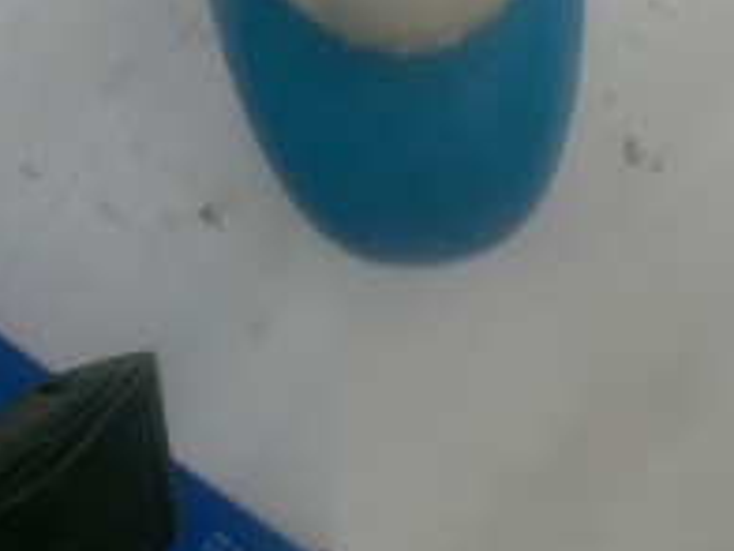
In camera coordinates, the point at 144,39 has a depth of 273 millimetres.
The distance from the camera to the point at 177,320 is 291 millimetres.
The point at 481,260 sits 283 millimetres from the camera.
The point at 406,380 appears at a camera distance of 292 millimetres.
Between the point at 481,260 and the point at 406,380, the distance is 51 millimetres.
